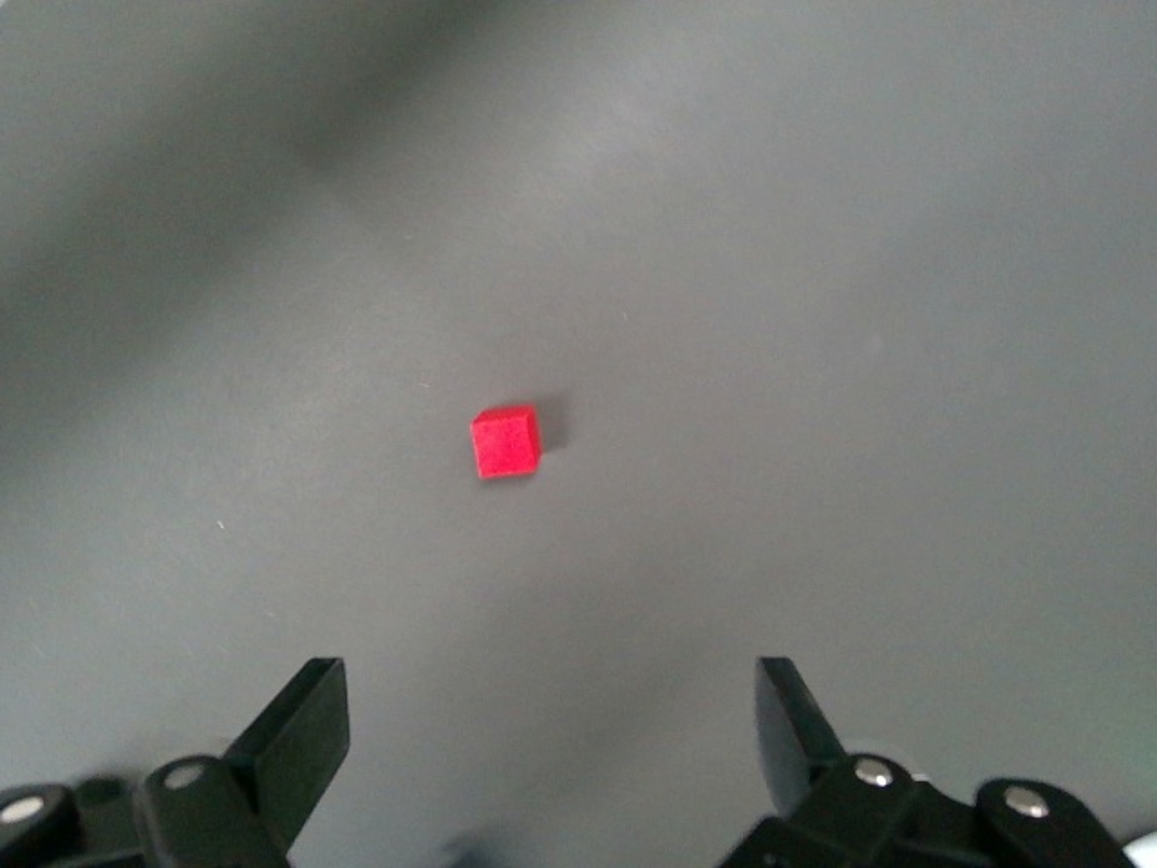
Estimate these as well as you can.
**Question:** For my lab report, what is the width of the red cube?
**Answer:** The physical width of the red cube comes out to 4.1 cm.

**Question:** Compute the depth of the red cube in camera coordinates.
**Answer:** Measured from the camera, the red cube is 43.6 cm away.

